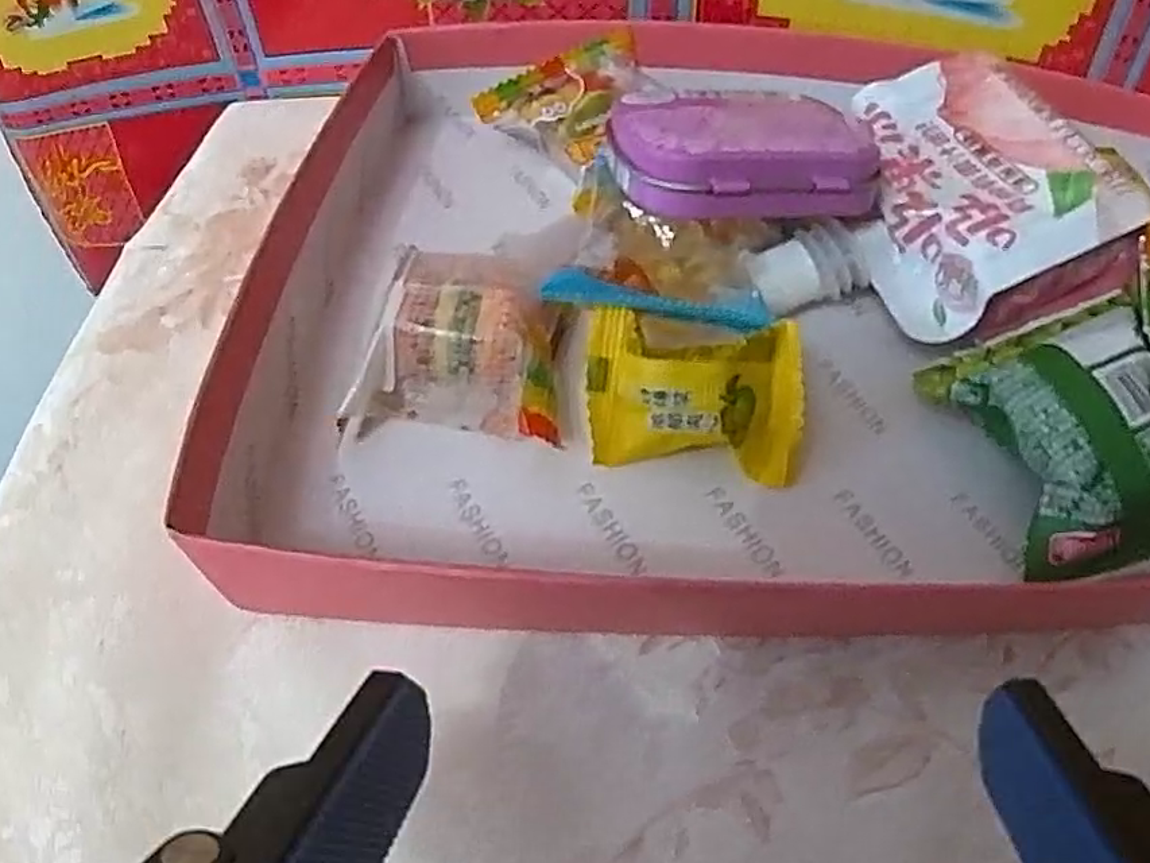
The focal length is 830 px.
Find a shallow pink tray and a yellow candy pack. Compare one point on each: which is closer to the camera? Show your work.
Shallow pink tray: pixel (264, 579), depth ~ 12.9 cm
Yellow candy pack: pixel (700, 397), depth ~ 15.6 cm
Compare the depths: 12.9 < 15.6
Closer: shallow pink tray
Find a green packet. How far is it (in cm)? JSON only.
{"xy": [1081, 402], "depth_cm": 14.7}
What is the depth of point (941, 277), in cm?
17.5
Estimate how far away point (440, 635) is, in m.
0.15
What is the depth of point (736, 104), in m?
0.17
